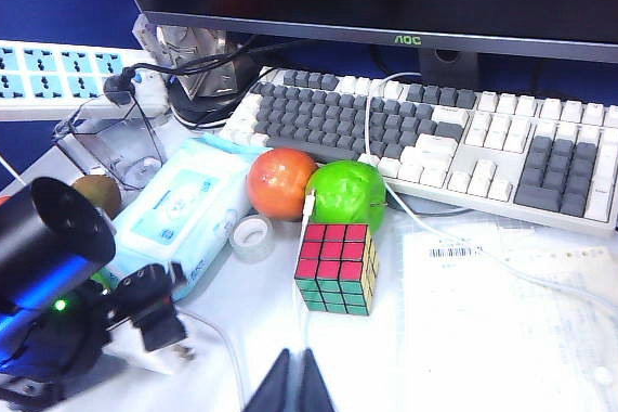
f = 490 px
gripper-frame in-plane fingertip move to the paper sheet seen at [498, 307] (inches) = right 5.3; down 9.2
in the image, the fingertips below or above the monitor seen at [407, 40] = below
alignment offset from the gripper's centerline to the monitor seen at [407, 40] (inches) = right 2.3; down 1.9
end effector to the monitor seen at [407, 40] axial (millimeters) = 355
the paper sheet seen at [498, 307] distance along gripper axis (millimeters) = 228
